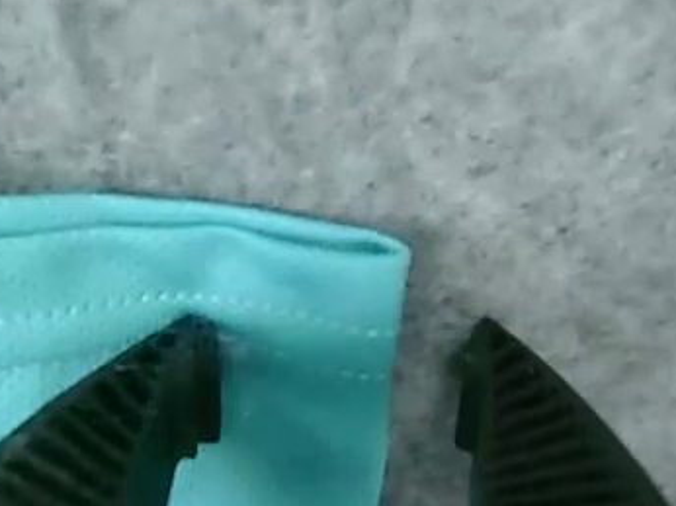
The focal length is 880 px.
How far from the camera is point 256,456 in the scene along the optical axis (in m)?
0.142

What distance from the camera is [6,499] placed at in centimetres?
9.3

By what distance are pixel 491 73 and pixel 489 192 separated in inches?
0.64

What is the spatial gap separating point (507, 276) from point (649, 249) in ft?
0.062

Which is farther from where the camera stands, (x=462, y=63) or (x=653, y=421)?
(x=653, y=421)

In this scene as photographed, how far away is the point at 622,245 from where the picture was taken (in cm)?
12.4

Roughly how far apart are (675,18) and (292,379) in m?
0.072

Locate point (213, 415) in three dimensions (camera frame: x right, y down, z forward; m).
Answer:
(-0.018, 0.024, 0.130)

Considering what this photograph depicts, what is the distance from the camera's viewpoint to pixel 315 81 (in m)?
0.116

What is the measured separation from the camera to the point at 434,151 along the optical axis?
0.119 m

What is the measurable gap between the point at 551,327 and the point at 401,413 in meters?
0.026

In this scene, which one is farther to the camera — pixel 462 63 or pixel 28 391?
pixel 28 391

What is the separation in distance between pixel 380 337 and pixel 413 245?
0.66 inches

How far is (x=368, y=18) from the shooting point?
11.3cm

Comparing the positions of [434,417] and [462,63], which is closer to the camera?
[462,63]

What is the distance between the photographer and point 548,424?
108 mm

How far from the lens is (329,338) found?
0.134m

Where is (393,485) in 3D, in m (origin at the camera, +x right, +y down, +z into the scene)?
(0.009, 0.037, 0.143)

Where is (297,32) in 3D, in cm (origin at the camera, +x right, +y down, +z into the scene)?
(-0.5, -2.9, 11.4)

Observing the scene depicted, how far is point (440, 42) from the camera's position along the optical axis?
0.372ft
